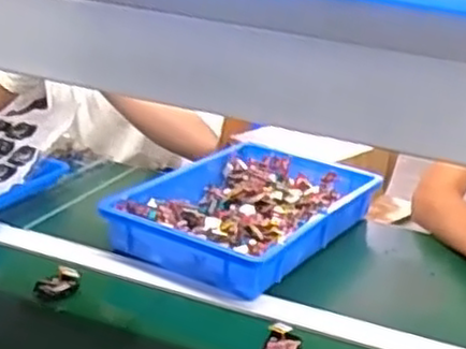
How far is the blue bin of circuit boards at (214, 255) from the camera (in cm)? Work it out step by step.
Edge pixels: (98, 210), (381, 179)
Real span ≈ 40.5 cm
Span in the image = √((381 - 98)² + (210 - 179)²) = 285 px
Focal length ≈ 740 px
Distance from the camera = focal length · real span / span in the image = 740 · 40.5 / 285 = 105.2 cm
